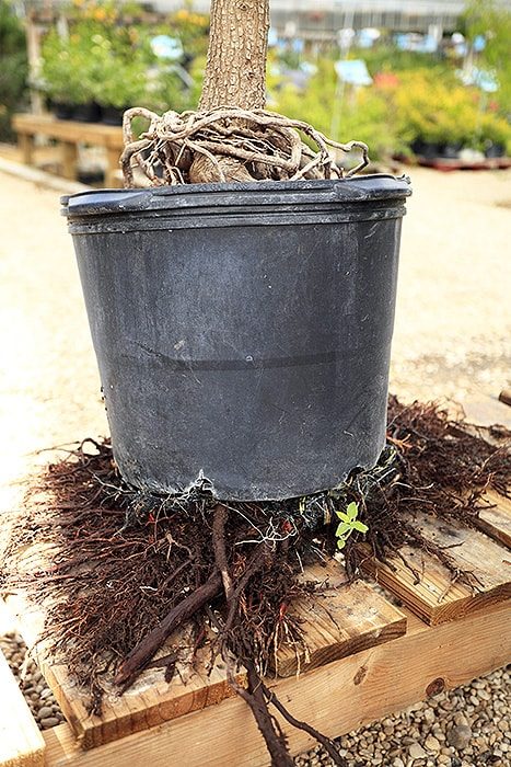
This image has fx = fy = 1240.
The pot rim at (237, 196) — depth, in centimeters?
Approx. 141.3 cm
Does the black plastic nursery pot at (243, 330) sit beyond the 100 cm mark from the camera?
Yes
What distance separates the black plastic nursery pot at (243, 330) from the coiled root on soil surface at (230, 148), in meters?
Approx. 0.249 m
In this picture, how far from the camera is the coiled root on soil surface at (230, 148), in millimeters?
Approx. 1564 mm
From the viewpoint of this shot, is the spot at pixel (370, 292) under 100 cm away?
No
